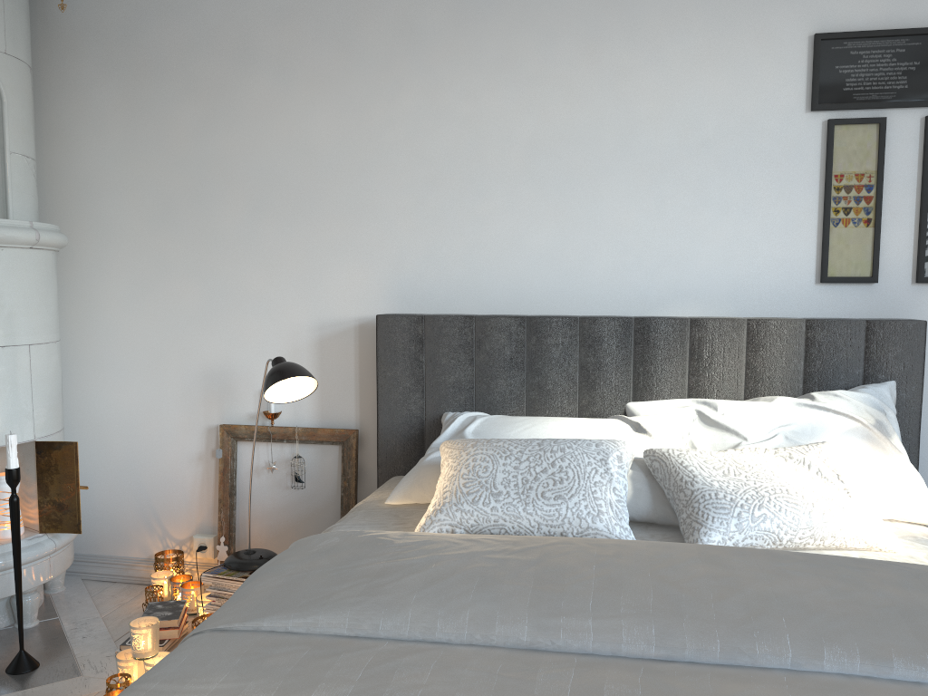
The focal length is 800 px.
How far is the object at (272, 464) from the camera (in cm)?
293.2
